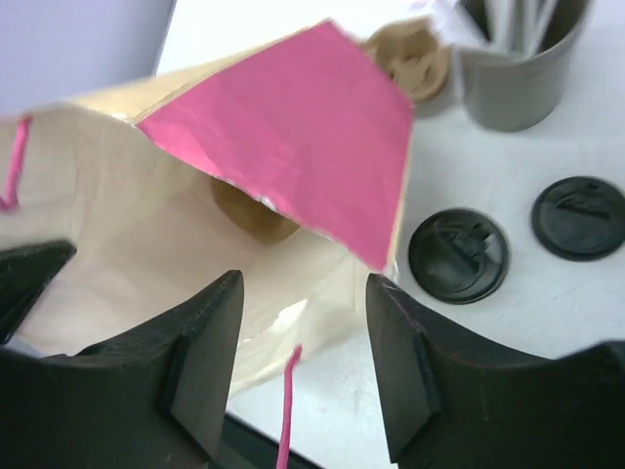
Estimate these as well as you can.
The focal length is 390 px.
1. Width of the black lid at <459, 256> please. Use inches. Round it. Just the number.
3
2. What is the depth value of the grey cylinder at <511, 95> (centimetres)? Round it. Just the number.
37
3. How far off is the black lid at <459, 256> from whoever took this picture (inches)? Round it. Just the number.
13
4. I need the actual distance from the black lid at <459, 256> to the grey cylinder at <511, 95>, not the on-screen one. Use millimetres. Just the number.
170
